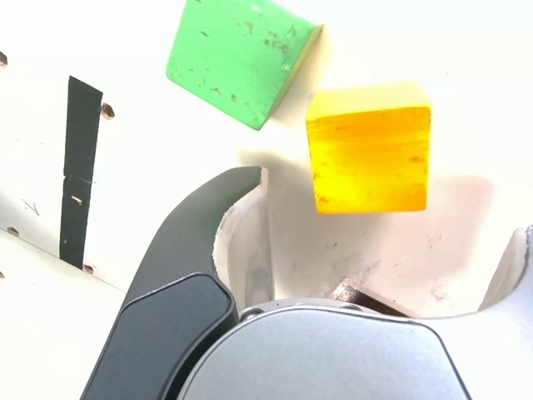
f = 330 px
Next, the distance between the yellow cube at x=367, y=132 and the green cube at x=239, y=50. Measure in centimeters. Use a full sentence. The 3D distance between the yellow cube at x=367, y=132 and the green cube at x=239, y=50 comes to 5.1 cm.
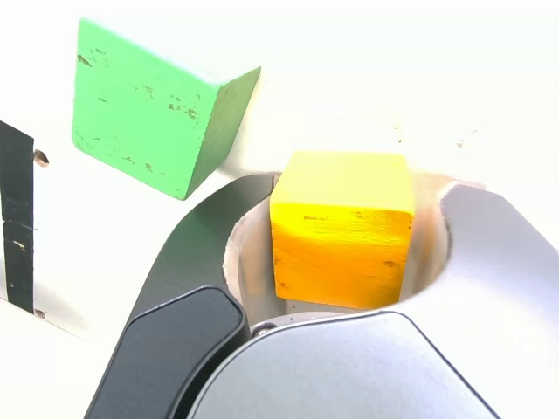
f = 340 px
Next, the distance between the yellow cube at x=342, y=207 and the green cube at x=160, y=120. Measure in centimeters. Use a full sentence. The 3D distance between the yellow cube at x=342, y=207 and the green cube at x=160, y=120 comes to 5.6 cm.
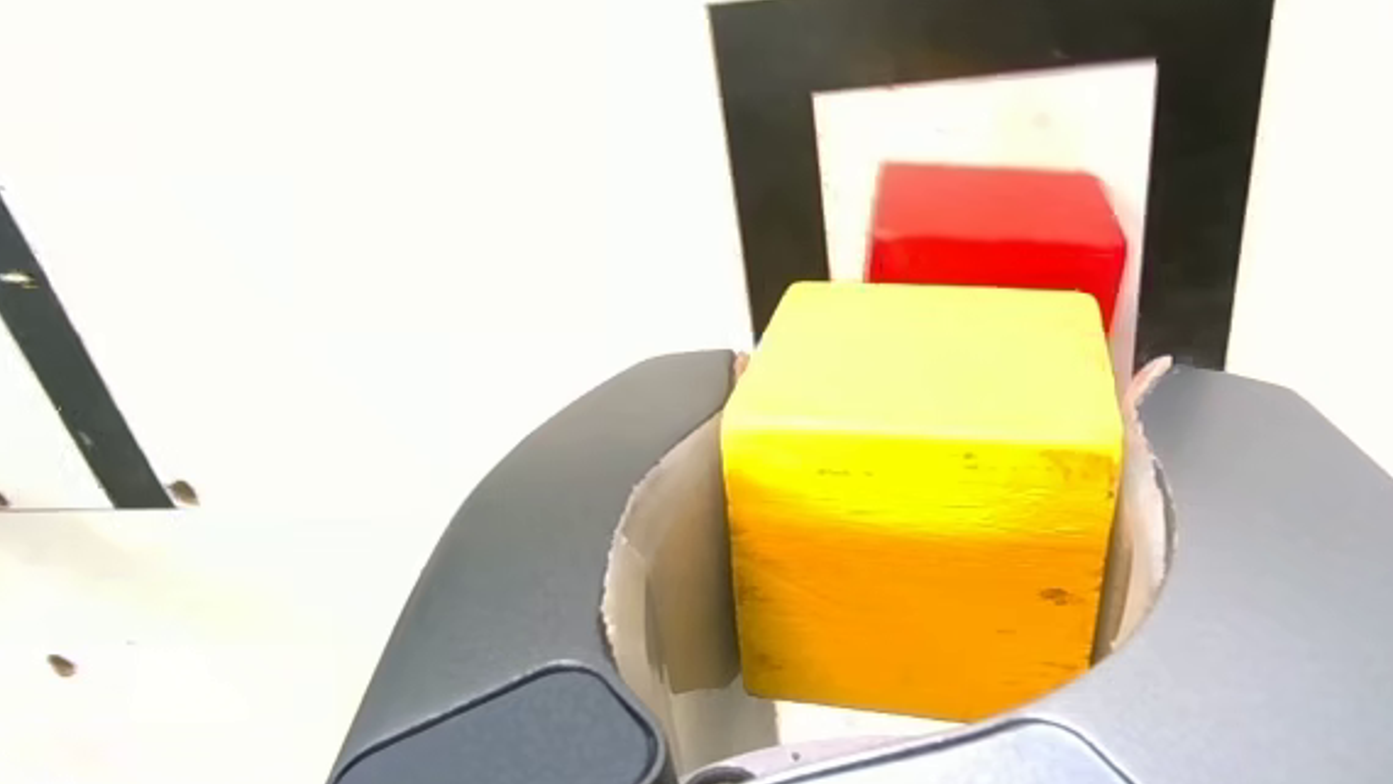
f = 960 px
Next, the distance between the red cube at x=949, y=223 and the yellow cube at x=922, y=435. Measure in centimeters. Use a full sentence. The 3D distance between the red cube at x=949, y=223 and the yellow cube at x=922, y=435 comes to 7.5 cm.
